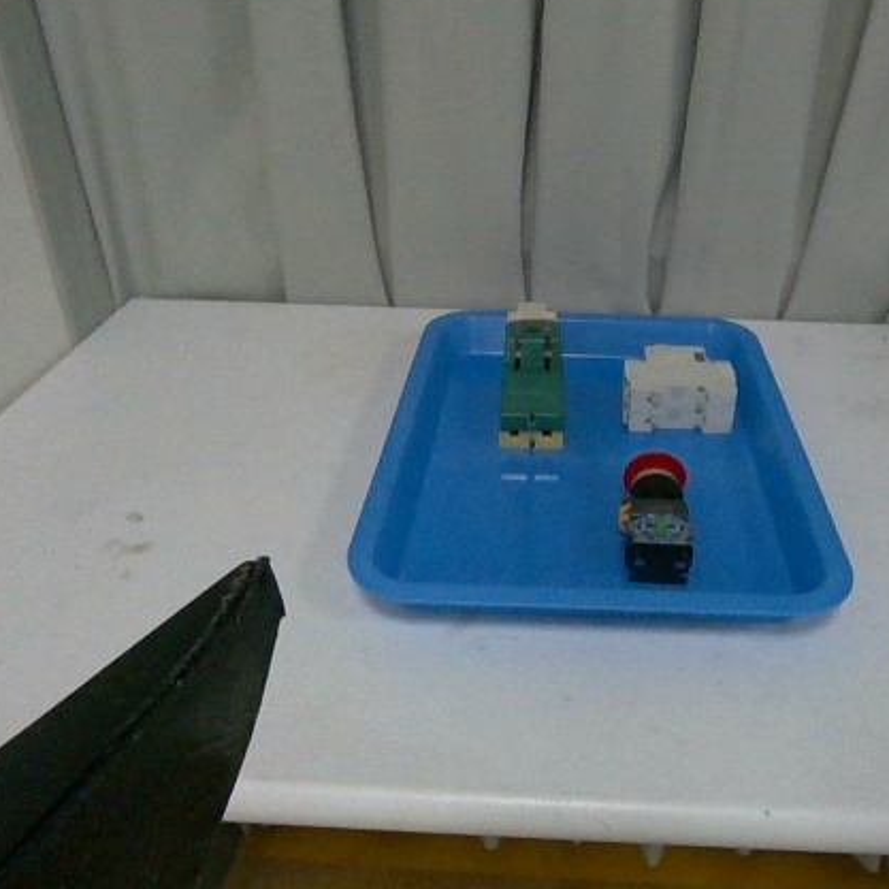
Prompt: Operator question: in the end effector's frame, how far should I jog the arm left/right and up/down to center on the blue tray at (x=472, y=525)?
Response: Left: 4.5 cm; down: 25.2 cm.

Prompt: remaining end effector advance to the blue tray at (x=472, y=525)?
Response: 31.9 cm.

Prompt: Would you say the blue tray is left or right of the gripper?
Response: Left.

